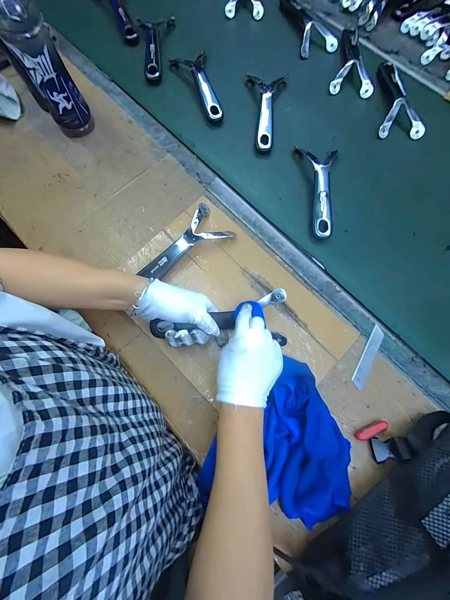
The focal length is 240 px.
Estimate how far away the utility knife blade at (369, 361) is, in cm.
37.6
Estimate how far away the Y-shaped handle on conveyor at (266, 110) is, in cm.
47.6
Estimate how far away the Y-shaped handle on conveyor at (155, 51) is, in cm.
51.9
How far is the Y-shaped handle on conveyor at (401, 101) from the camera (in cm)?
49.3
